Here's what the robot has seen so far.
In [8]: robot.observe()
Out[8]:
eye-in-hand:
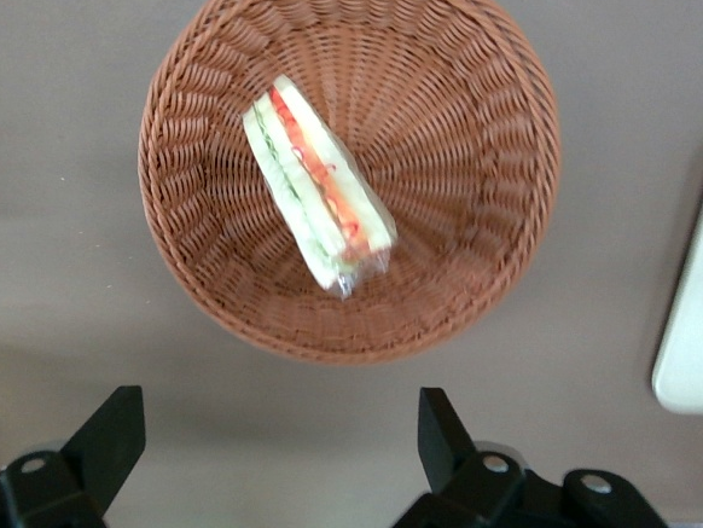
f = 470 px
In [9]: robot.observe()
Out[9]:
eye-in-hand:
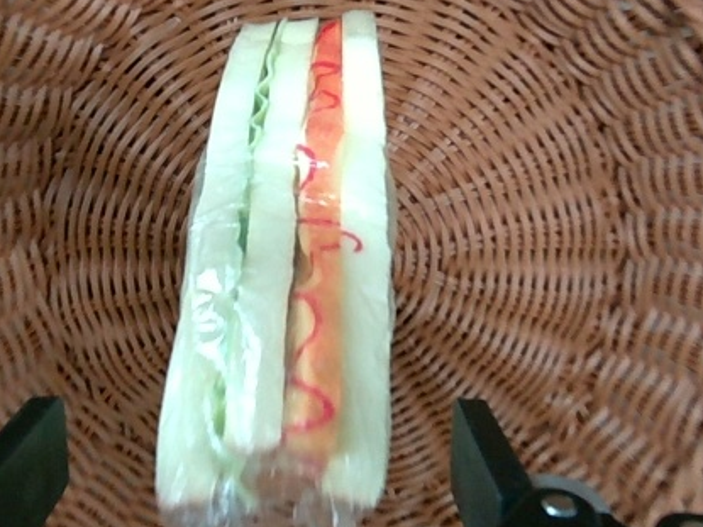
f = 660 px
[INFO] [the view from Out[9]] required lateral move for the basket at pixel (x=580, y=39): Right
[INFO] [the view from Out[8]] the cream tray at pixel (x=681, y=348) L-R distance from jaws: Right: 0.345 meters
